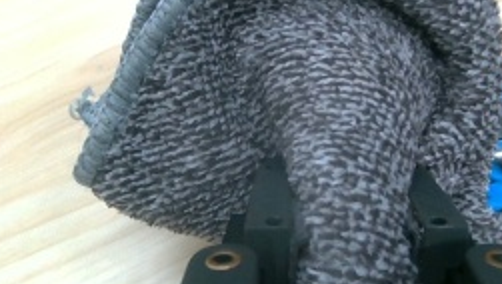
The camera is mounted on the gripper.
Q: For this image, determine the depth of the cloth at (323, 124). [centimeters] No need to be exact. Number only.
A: 8
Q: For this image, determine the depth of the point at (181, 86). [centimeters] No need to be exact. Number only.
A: 10
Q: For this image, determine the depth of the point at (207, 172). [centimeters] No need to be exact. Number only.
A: 10
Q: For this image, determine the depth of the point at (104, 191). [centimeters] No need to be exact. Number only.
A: 10
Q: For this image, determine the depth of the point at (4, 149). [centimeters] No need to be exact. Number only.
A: 18
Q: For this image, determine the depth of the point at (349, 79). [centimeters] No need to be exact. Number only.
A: 8
